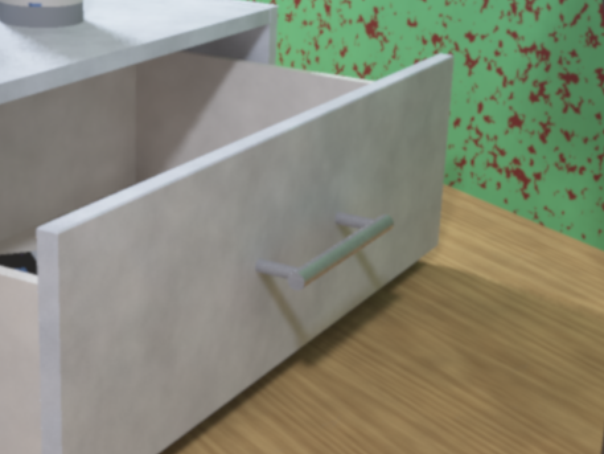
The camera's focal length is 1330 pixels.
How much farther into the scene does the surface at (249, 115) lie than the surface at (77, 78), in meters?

By about 0.226 metres.

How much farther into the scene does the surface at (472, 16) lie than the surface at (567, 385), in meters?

By about 0.328 metres.

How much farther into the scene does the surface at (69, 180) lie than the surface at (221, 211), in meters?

By about 0.345 metres.

